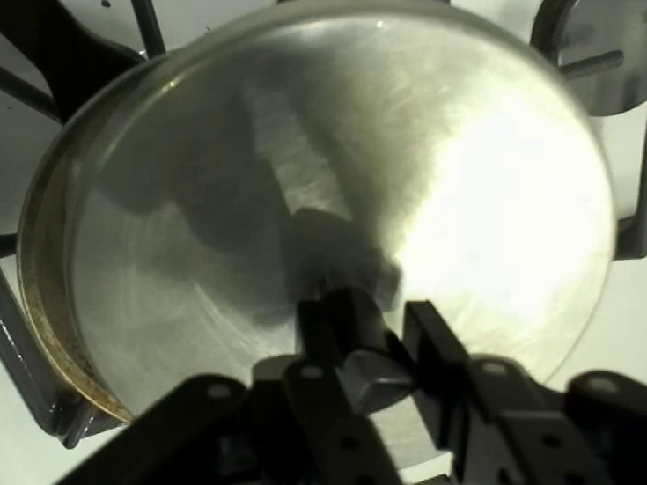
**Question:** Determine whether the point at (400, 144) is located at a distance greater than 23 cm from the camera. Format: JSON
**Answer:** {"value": false}

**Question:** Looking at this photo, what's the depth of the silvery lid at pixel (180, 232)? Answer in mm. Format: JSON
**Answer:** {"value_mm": 154}

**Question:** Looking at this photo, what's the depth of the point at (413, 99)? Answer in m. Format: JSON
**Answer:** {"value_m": 0.15}

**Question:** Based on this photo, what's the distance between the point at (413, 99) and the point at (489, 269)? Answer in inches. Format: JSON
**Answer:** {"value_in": 2}

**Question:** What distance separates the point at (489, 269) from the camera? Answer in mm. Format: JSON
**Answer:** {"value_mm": 175}

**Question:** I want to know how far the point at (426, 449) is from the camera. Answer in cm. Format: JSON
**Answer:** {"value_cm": 18}

